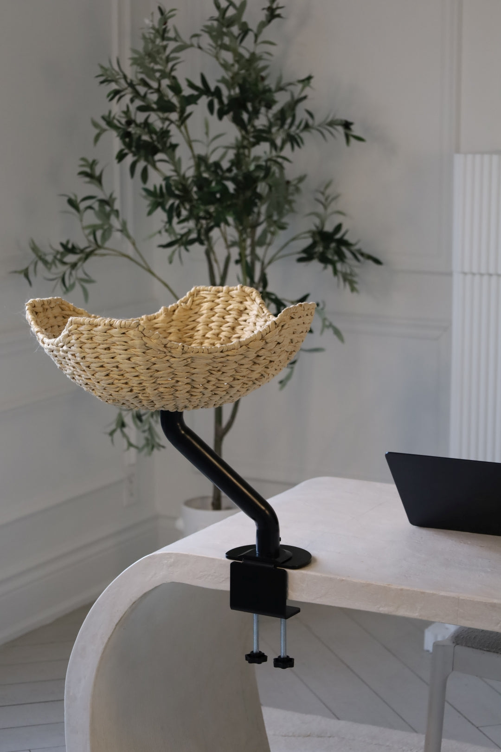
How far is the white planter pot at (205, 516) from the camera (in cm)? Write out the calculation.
Edges: (176, 527), (230, 500)
Real span: about 15.2 cm
Span in pixels = sqrt((230 - 176)^2 + (527 - 500)^2) = 60 px
Focal length: about 1970 px
Distance from the camera = focal length * real span / span in pixels = 1970 * 15.2 / 60 = 499.1 cm
